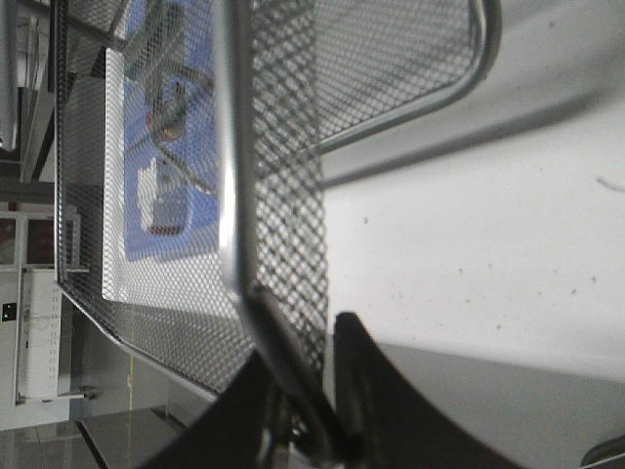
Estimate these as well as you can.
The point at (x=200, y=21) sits 19cm from the camera.
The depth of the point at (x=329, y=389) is 11cm.
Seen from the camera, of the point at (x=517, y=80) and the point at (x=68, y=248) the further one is the point at (x=68, y=248).
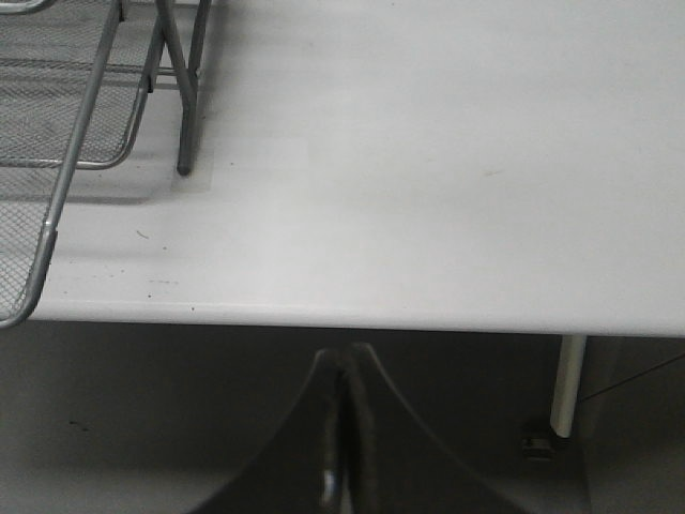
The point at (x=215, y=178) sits 41cm from the camera.
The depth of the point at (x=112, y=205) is 40cm.
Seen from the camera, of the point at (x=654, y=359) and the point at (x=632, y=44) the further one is the point at (x=654, y=359).
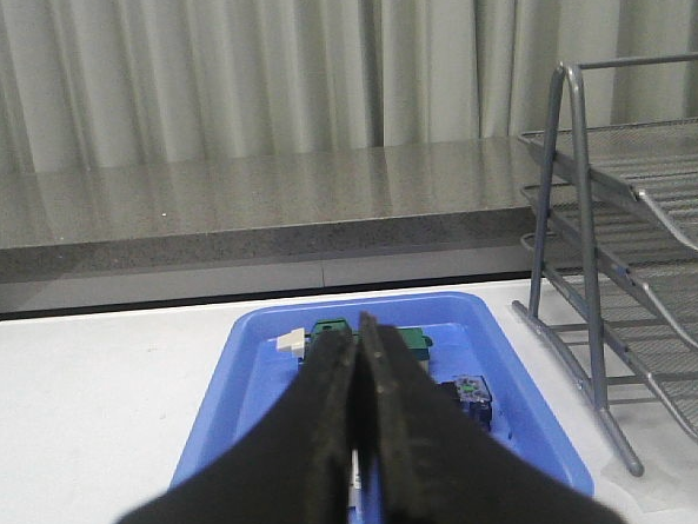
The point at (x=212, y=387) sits 50cm from the camera.
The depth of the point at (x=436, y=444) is 8cm.
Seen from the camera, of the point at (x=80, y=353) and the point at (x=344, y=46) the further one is the point at (x=344, y=46).
